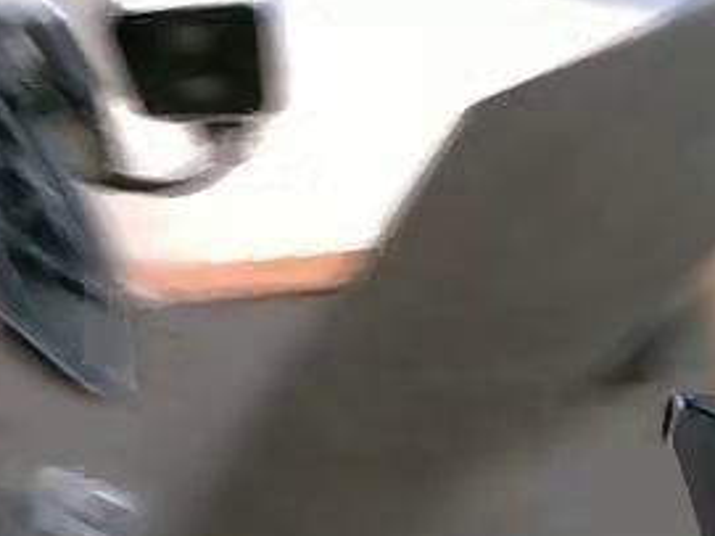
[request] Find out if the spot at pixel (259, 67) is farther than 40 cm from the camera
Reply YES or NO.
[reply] NO
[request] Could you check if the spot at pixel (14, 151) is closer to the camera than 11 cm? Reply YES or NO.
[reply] NO
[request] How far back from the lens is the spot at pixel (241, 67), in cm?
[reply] The depth is 27.0 cm.
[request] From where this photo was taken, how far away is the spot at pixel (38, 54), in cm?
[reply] Close to 24.3 cm.
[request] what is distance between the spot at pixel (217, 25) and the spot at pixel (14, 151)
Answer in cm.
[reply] It's about 6.0 cm.
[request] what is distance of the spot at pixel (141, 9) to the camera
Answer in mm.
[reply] 258 mm, roughly.
